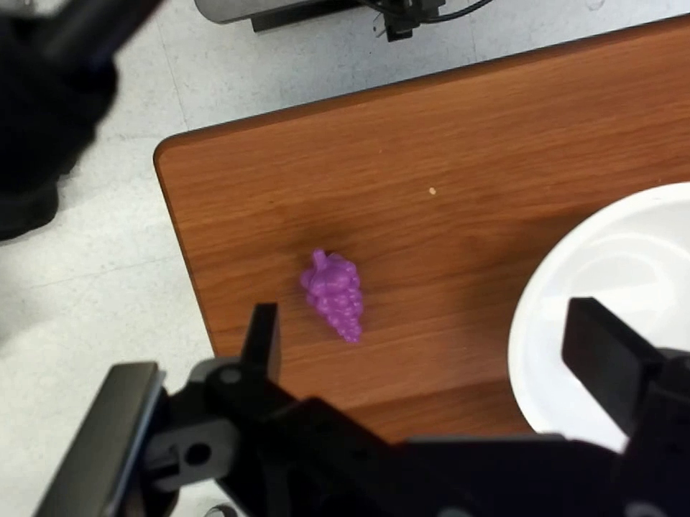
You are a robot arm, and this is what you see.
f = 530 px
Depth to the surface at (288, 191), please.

Approximately 37.8 cm.

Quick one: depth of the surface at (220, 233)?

Approximately 38.4 cm.

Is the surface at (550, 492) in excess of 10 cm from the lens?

No.

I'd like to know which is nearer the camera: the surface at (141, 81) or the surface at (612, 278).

The surface at (612, 278).

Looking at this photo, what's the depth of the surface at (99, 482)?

Approximately 8.2 cm.

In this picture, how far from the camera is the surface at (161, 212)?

Approximately 112.0 cm.

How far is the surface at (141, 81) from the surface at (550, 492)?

Approximately 111.9 cm.

